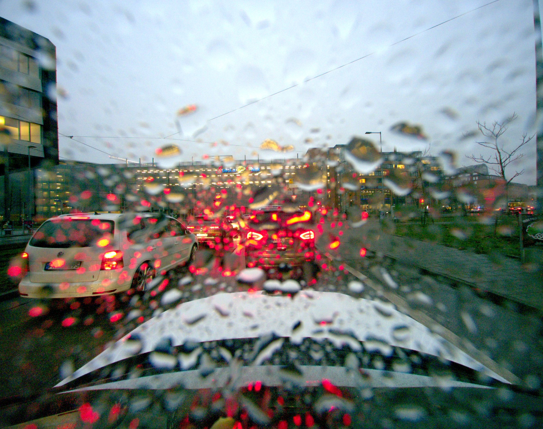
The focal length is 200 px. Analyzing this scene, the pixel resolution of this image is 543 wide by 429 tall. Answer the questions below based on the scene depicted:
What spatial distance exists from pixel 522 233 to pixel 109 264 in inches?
365

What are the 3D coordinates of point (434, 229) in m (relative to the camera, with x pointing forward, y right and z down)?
(13.21, 10.37, 1.03)

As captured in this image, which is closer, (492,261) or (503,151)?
(492,261)

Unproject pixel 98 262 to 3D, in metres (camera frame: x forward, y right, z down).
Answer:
(3.40, -2.96, 0.81)

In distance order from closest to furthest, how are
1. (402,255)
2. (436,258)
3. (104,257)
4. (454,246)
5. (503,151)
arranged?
(104,257), (436,258), (402,255), (454,246), (503,151)

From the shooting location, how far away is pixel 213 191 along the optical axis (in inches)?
1014

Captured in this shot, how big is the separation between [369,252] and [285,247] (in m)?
4.63

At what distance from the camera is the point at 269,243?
4.86 meters

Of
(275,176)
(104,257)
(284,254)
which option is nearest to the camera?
(104,257)

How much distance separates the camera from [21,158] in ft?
75.2

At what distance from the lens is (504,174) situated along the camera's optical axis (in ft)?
27.5

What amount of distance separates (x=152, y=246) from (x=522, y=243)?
8906 millimetres

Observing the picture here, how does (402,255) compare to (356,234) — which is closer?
(402,255)

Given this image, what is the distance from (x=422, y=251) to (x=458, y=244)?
1.91 meters

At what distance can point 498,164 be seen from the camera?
8373mm

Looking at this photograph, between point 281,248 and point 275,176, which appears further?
point 275,176

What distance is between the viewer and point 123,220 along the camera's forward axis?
3.71 metres

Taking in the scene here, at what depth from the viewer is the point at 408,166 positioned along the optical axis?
15.4 metres

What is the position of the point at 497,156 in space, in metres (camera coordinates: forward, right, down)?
(8.48, 9.29, -2.36)

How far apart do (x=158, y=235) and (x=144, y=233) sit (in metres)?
0.86

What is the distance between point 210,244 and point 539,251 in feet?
38.3

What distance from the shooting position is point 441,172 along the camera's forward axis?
536 inches

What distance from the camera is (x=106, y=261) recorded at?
3419 mm
